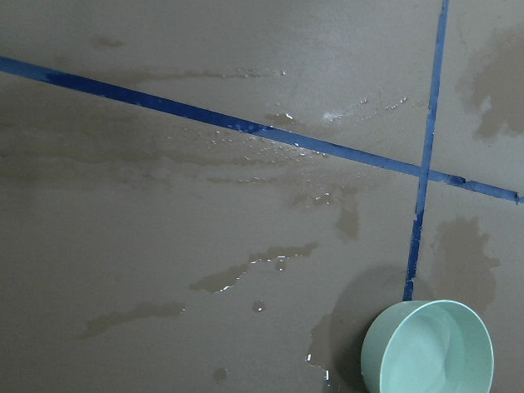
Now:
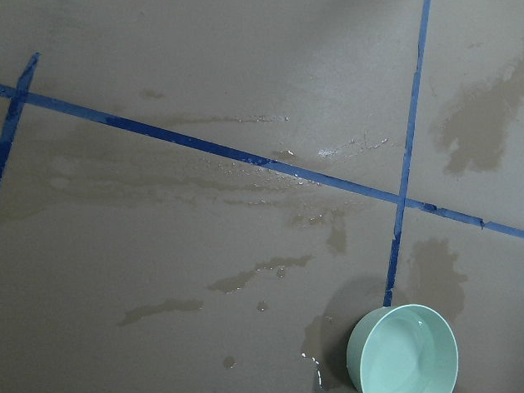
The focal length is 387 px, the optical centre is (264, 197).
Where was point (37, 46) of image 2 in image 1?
out of view
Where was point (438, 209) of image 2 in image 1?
[467, 182]
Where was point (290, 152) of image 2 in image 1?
[288, 116]
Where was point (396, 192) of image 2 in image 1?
[418, 163]
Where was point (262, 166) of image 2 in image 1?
[253, 133]
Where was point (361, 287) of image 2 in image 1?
[377, 278]
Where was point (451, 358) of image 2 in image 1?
[484, 359]
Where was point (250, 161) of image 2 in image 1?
[238, 127]
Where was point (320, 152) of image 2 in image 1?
[325, 115]
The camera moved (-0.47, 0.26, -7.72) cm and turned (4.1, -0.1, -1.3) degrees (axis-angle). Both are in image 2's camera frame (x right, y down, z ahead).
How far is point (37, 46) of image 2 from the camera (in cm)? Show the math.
Same point in image 1: out of view, so can't triangulate
Estimated depth ~ 33.5 cm
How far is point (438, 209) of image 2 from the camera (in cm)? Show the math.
Same point in image 1: (467, 182)
Lens distortion: small
With the camera's turn undone = (467, 182) rotated by (-4.1, 0.1, 1.3) degrees = (468, 214)
Shift in x = 468 - 438 = 30 px
Pixels from centre = 468 - 264 = 204 px
Depth = (focal length * move right - pixels from centre * move ahead) / shift = (387 * (-0.47) - 204 * (-7.72)) / 30 = (-181.89 - (-1574.88)) / 30 = 1392.99 / 30 = 46.4 cm
